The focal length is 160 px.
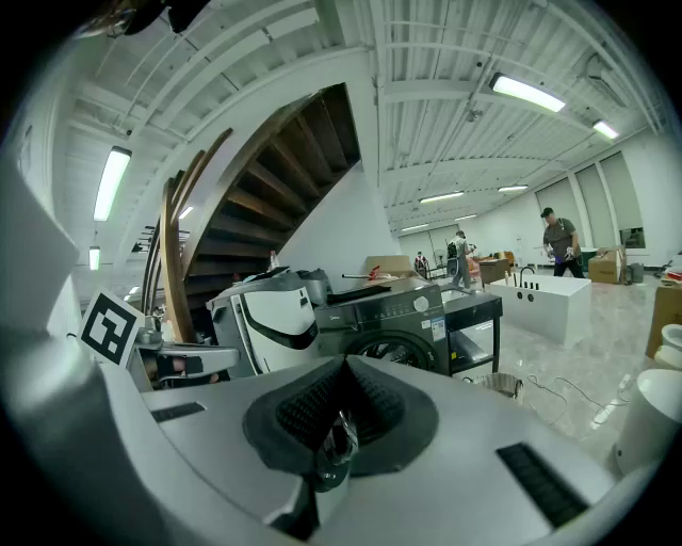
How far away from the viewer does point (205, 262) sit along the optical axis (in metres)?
1.371

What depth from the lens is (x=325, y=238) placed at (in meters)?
2.251

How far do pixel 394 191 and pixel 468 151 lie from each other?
185.0 centimetres

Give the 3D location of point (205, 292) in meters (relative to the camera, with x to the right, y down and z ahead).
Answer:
(-1.618, 0.226, 1.521)

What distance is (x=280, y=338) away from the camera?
0.927 metres

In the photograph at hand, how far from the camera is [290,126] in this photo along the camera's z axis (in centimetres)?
104.5

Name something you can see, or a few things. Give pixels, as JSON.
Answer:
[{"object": "door glass", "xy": [393, 353]}]

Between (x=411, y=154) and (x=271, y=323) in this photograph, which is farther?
(x=411, y=154)

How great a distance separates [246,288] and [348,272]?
1474mm

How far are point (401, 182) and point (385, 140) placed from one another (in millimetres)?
1599

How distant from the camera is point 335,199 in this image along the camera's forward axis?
87.87 inches

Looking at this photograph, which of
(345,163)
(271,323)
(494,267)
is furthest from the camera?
(494,267)

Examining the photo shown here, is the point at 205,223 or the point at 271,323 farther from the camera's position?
the point at 205,223

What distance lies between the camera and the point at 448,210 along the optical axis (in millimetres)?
4577

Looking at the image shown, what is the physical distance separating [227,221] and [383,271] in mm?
1810

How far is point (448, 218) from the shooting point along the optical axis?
453.4 cm

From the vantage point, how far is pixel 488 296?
40.88 inches

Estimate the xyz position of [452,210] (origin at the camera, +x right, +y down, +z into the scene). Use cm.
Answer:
(354.4, -206.4, 454.3)
